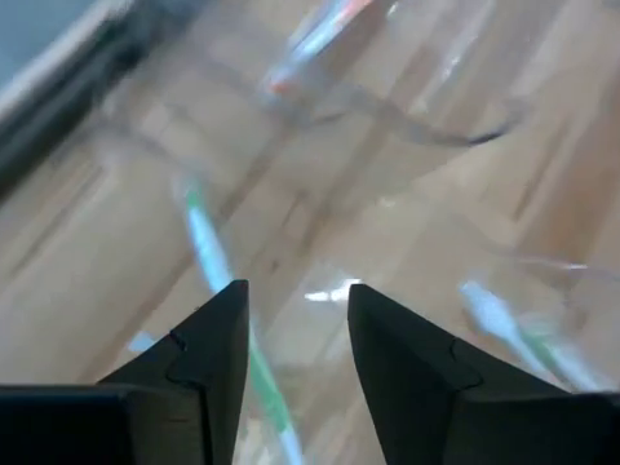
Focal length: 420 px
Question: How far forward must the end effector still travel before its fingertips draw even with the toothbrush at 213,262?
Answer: 0.094 metres more.

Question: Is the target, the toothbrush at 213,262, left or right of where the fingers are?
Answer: The toothbrush at 213,262? left.

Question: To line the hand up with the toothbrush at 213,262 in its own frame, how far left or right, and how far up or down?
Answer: The gripper should go 0.035 metres left and 0.028 metres down.

